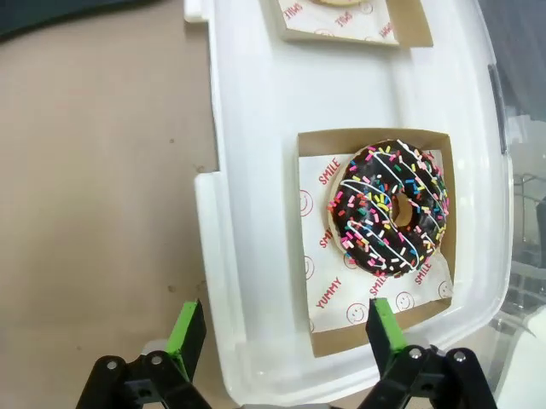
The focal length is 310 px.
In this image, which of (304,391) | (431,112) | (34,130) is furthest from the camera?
(431,112)

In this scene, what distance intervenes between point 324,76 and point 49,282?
9.49 inches

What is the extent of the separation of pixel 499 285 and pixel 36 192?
0.425m

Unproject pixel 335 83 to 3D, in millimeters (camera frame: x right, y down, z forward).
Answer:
(45, -92, 208)

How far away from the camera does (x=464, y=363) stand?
7.5 cm

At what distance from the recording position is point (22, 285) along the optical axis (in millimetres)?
159

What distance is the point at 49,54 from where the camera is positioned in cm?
15.3

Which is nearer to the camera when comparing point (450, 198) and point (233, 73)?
point (233, 73)

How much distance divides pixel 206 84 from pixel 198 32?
0.040 m

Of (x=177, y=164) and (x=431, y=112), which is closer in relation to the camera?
(x=177, y=164)

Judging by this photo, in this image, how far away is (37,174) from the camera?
160 mm

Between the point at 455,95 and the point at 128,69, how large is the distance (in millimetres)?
278

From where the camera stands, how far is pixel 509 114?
0.760 ft

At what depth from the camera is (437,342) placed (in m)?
0.236

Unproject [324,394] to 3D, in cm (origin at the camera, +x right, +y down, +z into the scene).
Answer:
(3.9, 13.8, 20.2)

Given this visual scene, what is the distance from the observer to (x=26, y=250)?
6.29 inches

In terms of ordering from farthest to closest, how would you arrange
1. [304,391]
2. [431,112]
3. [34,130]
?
[431,112] > [304,391] > [34,130]

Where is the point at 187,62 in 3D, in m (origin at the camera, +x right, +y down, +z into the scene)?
(-0.057, -0.098, 0.182)

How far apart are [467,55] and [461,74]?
0.103 ft

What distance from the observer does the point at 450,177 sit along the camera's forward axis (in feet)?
0.681

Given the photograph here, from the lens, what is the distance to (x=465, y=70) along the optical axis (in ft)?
0.807

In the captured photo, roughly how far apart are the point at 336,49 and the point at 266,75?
61 millimetres
